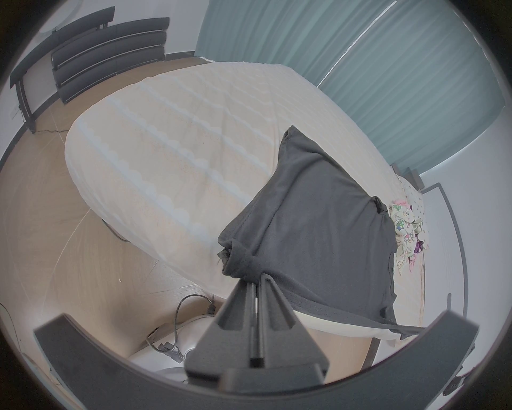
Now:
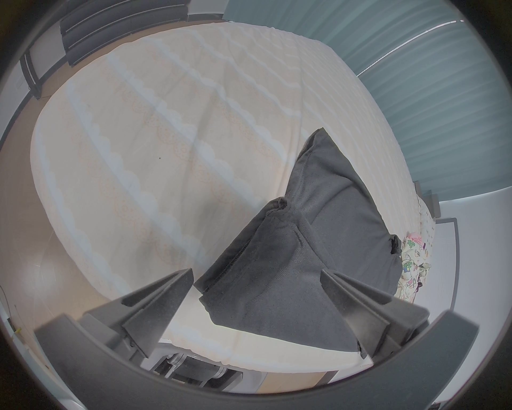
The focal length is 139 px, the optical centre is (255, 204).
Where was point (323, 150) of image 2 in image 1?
[296, 138]
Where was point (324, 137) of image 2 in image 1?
[294, 130]
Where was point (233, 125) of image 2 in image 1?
[239, 128]
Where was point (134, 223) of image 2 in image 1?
[193, 175]
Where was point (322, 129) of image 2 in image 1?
[292, 125]
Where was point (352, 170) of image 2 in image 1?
[319, 148]
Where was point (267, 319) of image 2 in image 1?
[289, 238]
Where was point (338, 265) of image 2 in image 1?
[328, 208]
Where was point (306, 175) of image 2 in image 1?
[287, 151]
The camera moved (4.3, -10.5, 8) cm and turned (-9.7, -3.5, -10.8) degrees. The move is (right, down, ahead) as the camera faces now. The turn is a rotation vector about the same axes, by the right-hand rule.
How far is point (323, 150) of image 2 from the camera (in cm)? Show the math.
Match in image 1: (296, 138)
Lens distortion: too large to triangulate
Depth ≈ 19.9 cm
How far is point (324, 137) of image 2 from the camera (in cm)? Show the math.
Match in image 1: (294, 130)
Lens distortion: too large to triangulate
Depth ≈ 19.9 cm
